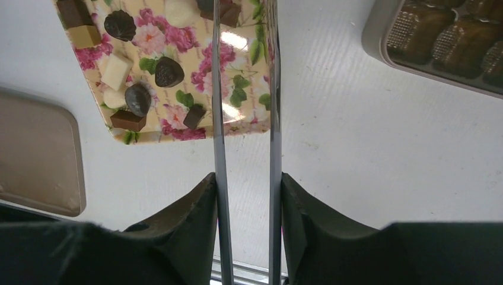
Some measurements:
(1) Turning the photo upside down by flipping it top to bottom, on which side would the brown chocolate at pixel 126,121 appear, left or right?
A: left
B: right
Solution: A
(2) Which side of the gripper, left or right, faces toward the dark chocolate at pixel 119,22 in the camera image?
A: right
B: left
Solution: B
